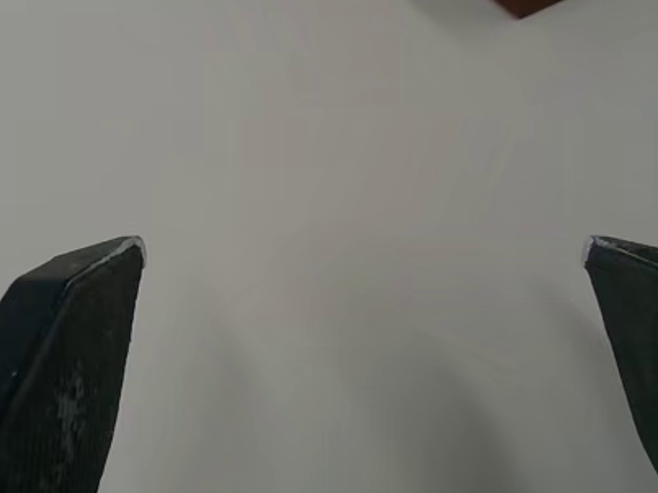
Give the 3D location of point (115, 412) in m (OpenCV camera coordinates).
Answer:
(-0.029, 0.022, 0.087)

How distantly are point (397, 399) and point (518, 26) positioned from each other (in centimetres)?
12.2

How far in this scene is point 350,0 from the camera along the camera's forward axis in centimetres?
20.4

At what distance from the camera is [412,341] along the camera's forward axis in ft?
0.46

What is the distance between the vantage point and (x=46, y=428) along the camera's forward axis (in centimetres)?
6.4

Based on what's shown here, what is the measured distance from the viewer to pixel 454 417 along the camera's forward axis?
0.13m

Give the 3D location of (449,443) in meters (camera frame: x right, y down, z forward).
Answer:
(0.023, 0.038, 0.129)

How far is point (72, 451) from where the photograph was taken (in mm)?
71

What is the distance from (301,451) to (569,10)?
153 millimetres

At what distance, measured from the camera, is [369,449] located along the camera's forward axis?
0.423 ft

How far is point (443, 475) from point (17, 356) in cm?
8.8

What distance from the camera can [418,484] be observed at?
125 millimetres

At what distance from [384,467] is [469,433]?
1.8 centimetres

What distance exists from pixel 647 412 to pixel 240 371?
7.6 centimetres

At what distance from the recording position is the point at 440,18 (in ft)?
0.65

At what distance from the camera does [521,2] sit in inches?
7.31

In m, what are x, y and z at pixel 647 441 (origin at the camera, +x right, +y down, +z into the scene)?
(0.041, 0.025, 0.086)
